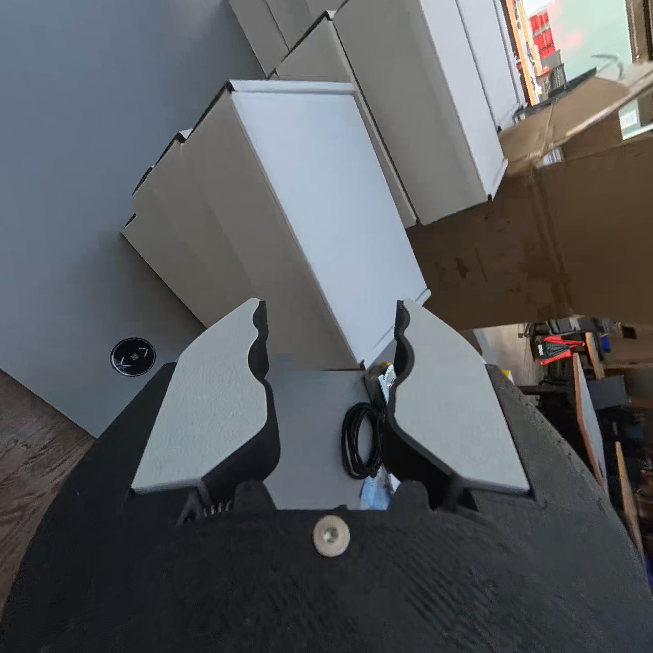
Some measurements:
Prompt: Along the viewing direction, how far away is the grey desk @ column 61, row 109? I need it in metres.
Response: That's 0.266 metres.

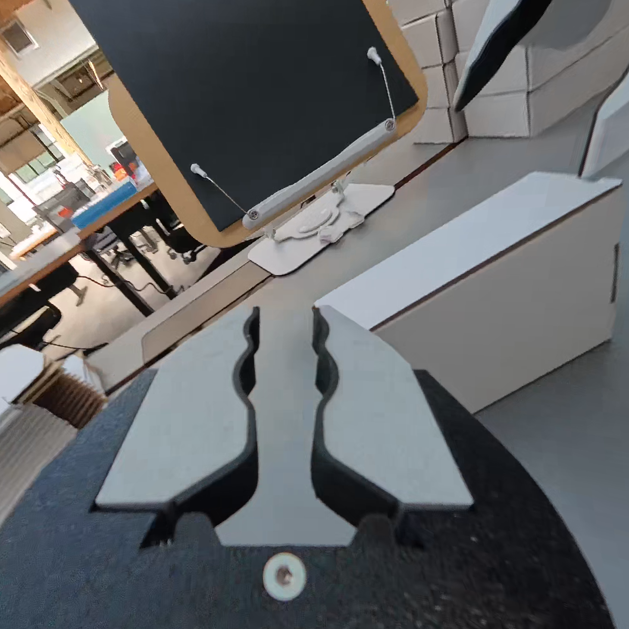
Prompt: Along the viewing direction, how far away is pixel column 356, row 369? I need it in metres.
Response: That's 0.094 metres.

